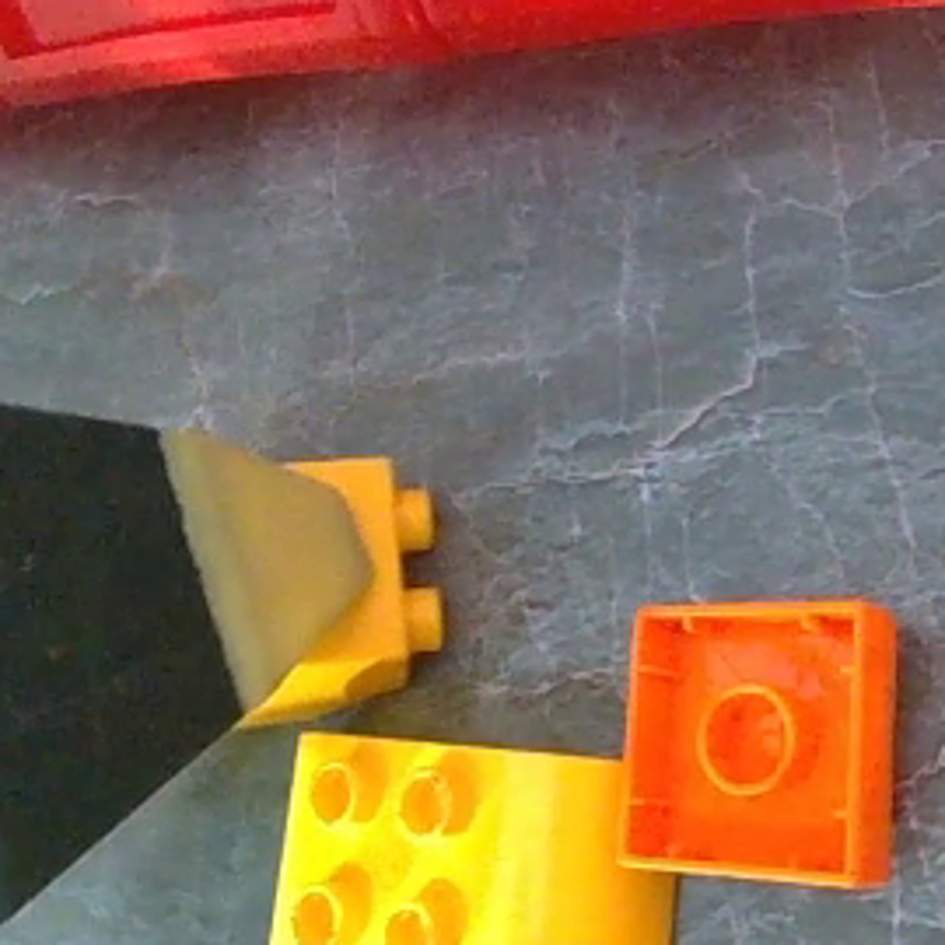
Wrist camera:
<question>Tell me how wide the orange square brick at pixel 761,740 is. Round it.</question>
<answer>Approximately 3 centimetres</answer>
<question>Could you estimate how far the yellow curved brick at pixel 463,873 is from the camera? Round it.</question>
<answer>Approximately 17 centimetres</answer>
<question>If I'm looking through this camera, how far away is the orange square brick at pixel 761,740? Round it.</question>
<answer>Approximately 16 centimetres</answer>
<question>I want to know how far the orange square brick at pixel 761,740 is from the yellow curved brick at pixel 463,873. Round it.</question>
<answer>Approximately 4 centimetres</answer>
